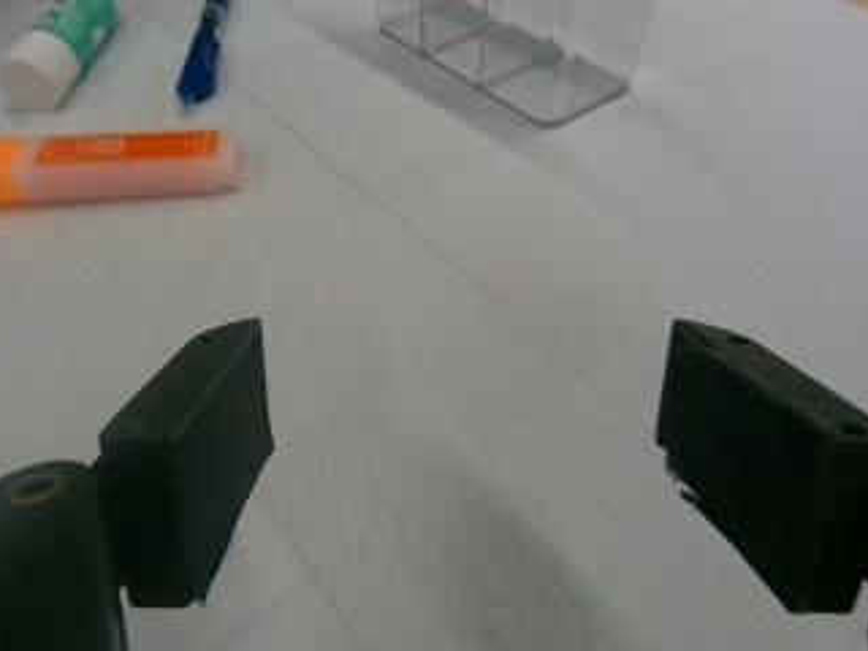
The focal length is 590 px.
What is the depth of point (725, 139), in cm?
24.6
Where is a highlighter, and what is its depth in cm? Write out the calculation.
Pixel: (71, 164)
Opposite edges: (72, 136), (76, 201)
Apparent size = sqrt((76 - 72)^2 + (201 - 136)^2) = 65 px
True size: about 2.5 cm
Distance from the camera = focal length * true size / apparent size = 590 * 2.5 / 65 = 22.7 cm
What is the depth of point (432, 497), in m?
0.151
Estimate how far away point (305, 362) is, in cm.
17.8
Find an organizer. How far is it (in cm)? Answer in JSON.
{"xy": [516, 55], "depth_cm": 26.3}
